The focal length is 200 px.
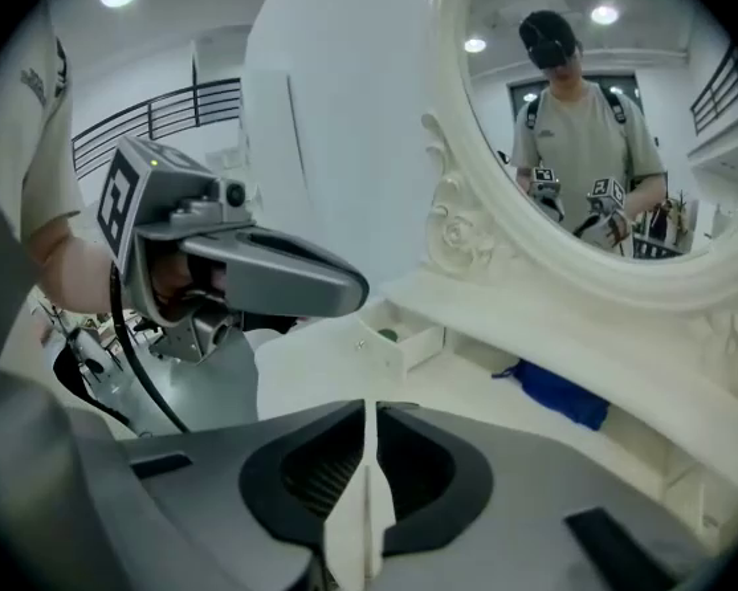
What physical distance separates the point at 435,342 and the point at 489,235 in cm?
20.3

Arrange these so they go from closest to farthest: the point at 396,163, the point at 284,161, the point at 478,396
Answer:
the point at 478,396 < the point at 396,163 < the point at 284,161

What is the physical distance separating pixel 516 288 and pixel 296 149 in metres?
1.18

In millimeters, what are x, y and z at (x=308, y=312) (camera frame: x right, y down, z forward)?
(-33, 9, 107)

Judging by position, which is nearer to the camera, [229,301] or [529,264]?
[229,301]

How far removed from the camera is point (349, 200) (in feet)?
2.33

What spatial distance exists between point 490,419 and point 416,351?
0.467 ft

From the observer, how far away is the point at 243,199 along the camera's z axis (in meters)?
0.13

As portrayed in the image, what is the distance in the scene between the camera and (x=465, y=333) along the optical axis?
0.26 m

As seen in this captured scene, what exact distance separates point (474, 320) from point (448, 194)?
0.751 ft

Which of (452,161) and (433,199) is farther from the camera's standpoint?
(433,199)

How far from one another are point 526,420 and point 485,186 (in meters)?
0.34

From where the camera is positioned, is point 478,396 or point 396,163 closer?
point 478,396

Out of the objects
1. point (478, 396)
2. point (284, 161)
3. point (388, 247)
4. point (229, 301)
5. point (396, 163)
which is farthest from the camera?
point (284, 161)

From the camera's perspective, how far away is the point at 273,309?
10.2 centimetres

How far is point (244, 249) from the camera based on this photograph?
98mm

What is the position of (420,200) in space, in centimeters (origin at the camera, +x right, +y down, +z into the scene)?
(12.1, -22.3, 43.9)

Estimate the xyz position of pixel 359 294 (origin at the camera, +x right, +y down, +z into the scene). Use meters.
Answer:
(-0.005, 0.000, 0.114)

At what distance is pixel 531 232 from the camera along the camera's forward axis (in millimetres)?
226

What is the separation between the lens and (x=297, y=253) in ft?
0.47

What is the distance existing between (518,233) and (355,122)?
1.870ft

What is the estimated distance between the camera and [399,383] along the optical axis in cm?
29.0

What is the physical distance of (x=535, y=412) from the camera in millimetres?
196
